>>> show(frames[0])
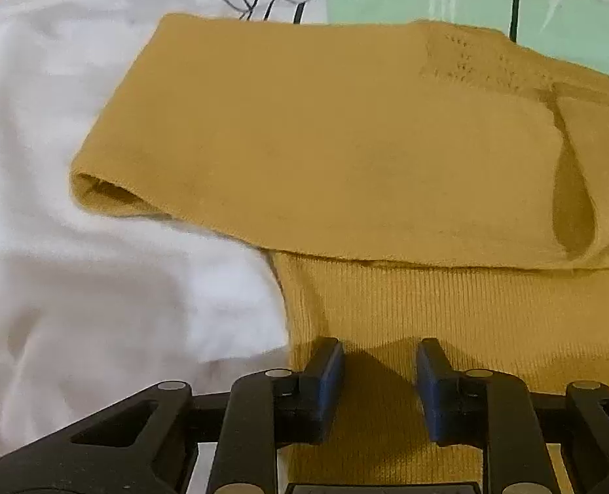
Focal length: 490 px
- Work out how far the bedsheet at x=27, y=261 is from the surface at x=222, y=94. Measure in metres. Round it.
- 0.11m
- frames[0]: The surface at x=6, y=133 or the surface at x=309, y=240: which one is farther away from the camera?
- the surface at x=6, y=133
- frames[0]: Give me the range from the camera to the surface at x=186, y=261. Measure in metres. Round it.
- 0.16m
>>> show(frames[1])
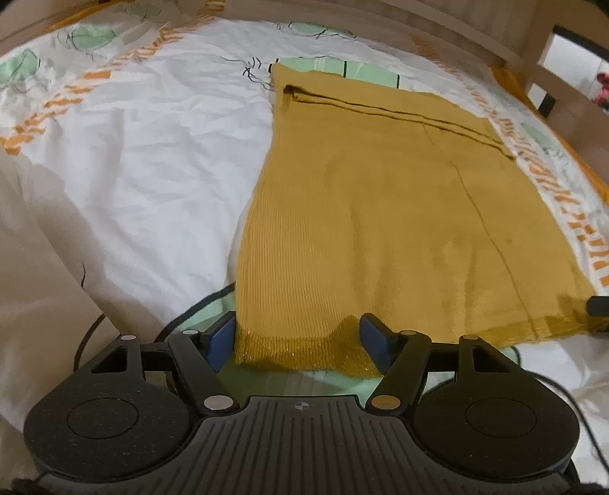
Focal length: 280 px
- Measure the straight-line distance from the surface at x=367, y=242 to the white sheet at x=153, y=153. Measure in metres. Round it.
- 0.19m
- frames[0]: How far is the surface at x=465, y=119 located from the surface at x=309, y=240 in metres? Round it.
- 0.10m
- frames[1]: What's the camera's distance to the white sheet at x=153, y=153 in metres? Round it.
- 0.21m
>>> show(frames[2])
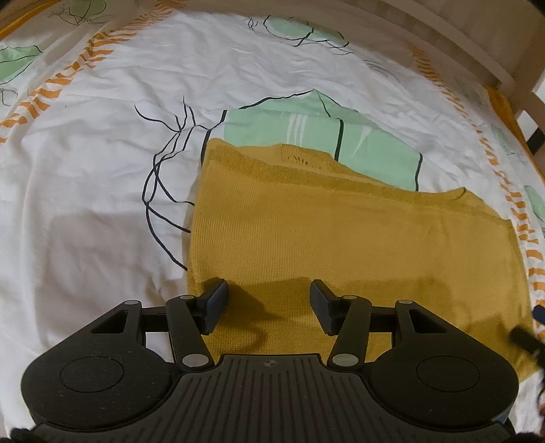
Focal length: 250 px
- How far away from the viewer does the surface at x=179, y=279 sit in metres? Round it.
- 0.15m
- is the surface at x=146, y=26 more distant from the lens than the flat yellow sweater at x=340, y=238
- yes
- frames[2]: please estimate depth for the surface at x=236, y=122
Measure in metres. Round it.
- 0.25m
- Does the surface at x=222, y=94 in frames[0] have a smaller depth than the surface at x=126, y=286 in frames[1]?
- no
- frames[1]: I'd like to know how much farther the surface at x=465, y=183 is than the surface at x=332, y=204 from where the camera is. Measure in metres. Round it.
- 0.06m
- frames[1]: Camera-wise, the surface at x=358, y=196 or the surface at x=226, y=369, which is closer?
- the surface at x=226, y=369
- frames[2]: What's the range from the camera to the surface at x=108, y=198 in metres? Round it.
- 0.17m
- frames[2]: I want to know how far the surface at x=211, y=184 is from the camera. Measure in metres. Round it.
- 0.18m
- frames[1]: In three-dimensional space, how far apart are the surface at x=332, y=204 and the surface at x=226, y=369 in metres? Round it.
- 0.13m
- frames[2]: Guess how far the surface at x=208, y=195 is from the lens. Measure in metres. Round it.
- 0.17m
